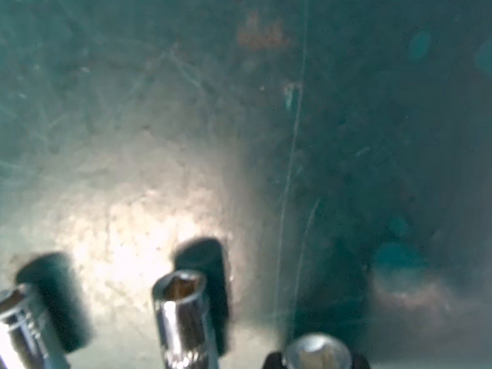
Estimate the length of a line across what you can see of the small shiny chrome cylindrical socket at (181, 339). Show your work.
Physical size: about 1.1 cm
Opposite edges: (161, 343), (214, 334)
Size in the image = sqrt((214 - 161)^2 + (343 - 334)^2) = 54 px
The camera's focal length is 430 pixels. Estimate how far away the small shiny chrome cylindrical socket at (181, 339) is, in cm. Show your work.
Depth = focal length * physical size / size in the image = 430 * 1.1 / 54 = 8.8 cm
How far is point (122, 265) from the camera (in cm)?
9.5
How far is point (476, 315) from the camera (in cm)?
9.3
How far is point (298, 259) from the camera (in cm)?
9.2
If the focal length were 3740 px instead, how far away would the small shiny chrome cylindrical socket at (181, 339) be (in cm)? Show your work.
Depth = focal length * physical size / size in the image = 3740 * 1.1 / 54 = 76.2 cm
